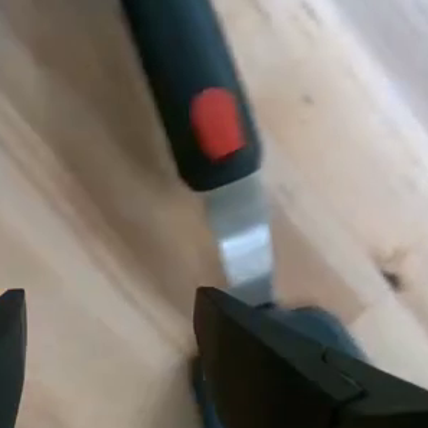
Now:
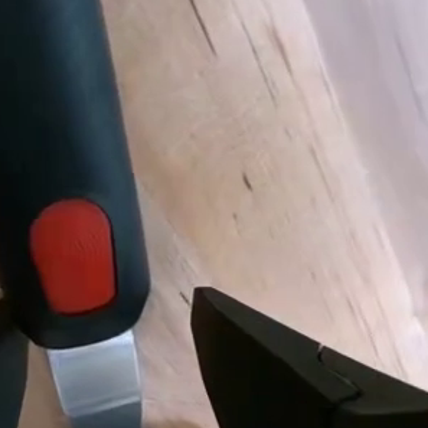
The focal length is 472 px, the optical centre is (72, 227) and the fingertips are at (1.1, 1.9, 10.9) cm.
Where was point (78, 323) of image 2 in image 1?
[223, 166]
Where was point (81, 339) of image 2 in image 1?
[227, 177]
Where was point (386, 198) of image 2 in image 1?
[410, 96]
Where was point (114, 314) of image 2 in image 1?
[244, 159]
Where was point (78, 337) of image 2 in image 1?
[225, 176]
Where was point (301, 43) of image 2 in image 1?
[324, 6]
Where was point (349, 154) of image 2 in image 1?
[374, 70]
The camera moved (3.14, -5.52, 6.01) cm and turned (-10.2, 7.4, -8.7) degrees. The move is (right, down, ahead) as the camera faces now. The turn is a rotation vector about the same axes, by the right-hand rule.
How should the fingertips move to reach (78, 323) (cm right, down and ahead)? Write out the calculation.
In image 1: (223, 166)
Lens distortion: small
Without the rotation = (223, 166) rotated by (10.2, -7.4, 8.7) degrees = (176, 101)
Parallax in y = 101 - 323 = -222 px
Pixels from centre = 101 - 227 = -126 px
Depth = (focal length × move down - pixels from centre × move ahead) / parallax = (472 × (-5.52) - (-126) × 6.01) / (-222) = (-2605.44 - (-757.26)) / (-222) = -1848.18 / (-222) = 8.3 cm
Right of the camera = (x - centre x) × depth / focal length = (78 - 72) × 8.3 / 472 = 0.1 cm
Down from the camera = (y - centre y) × depth / focal length = (323 - 227) × 8.3 / 472 = 1.7 cm
Offset = (right, down, depth) - fingertips = (0.1, 1.7, 8.3) - (1.1, 1.9, 10.9) = (-1.0, -0.2, -2.6) cm
Is that point where the fingertips would close? maybe
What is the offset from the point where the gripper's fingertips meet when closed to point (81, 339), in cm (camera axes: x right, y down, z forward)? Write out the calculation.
In image 1: (227, 177)
Lens distortion: small
Without the rotation = (227, 177) rotated by (10.2, -7.4, 8.7) degrees = (178, 113)
Parallax in y = 113 - 339 = -226 px
Pixels from centre = 113 - 227 = -114 px
Depth = (focal length × move down - pixels from centre × move ahead) / parallax = (472 × (-5.52) - (-114) × 6.01) / (-226) = (-2605.44 - (-685.14)) / (-226) = -1920.3 / (-226) = 8.5 cm
Right of the camera = (x - centre x) × depth / focal length = (81 - 72) × 8.5 / 472 = 0.2 cm
Down from the camera = (y - centre y) × depth / focal length = (339 - 227) × 8.5 / 472 = 2.0 cm
Offset = (right, down, depth) - fingertips = (0.2, 2.0, 8.5) - (1.1, 1.9, 10.9) = (-0.9, 0.1, -2.4) cm
Is that point where the fingertips would close? yes
